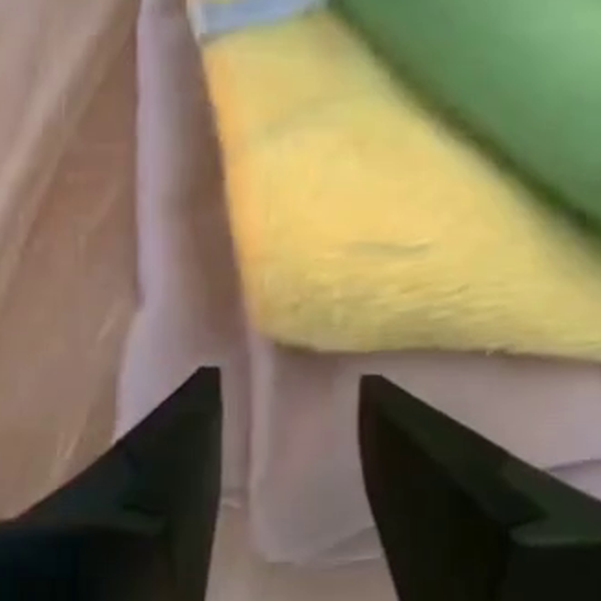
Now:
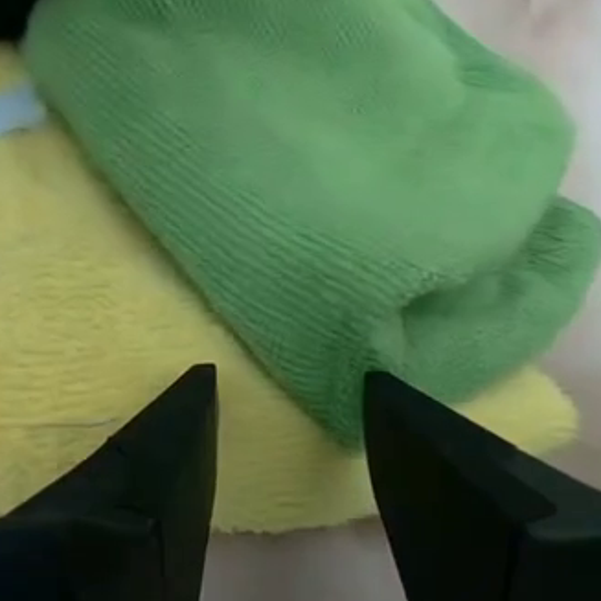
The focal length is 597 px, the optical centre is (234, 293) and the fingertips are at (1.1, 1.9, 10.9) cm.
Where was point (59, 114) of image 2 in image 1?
out of view
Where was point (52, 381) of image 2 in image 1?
[376, 211]
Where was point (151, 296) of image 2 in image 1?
[445, 153]
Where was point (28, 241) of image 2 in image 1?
[335, 101]
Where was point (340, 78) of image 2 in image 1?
out of view
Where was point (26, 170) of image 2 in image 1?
[318, 44]
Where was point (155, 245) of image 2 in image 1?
[439, 109]
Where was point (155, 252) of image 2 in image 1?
[444, 114]
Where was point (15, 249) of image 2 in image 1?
[326, 106]
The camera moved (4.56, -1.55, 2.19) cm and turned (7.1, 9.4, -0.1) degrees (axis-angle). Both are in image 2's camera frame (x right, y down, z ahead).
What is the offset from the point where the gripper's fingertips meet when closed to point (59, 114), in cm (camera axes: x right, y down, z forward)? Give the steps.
Same point in image 1: out of view, so can't triangulate
Depth: about 14.2 cm
Right of the camera = (x - centre x) * depth / focal length = (59 - 234) * 14.2 / 597 = -4.2 cm
Down from the camera = (y - centre y) * depth / focal length = (114 - 293) * 14.2 / 597 = -4.3 cm
From the fingertips = (right, down, depth) - fingertips = (-4.2, -4.3, 14.2) - (1.1, 1.9, 10.9) = (-5.3, -6.2, 3.3) cm
Between the fingers? no
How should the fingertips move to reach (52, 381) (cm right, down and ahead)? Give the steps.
Same point in image 1: (376, 211)
Lens distortion: small
Without the rotation = (376, 211) rotated by (-7.1, -9.4, 0.1) degrees = (275, 287)
Disparity in x = 275 - 52 = 223 px
Pixels from centre = 275 - 234 = 41 px
Depth = (focal length * move right - pixels from centre * move ahead) / disparity = (597 * 4.56 - 41 * 2.19) / 223 = (2722.32 - 89.79) / 223 = 2632.53 / 223 = 11.8 cm
Right of the camera = (x - centre x) * depth / focal length = (52 - 234) * 11.8 / 597 = -3.6 cm
Down from the camera = (y - centre y) * depth / focal length = (381 - 293) * 11.8 / 597 = 1.7 cm
From the fingertips = (right, down, depth) - fingertips = (-3.6, 1.7, 11.8) - (1.1, 1.9, 10.9) = (-4.7, -0.2, 0.9) cm
Between the fingers? maybe
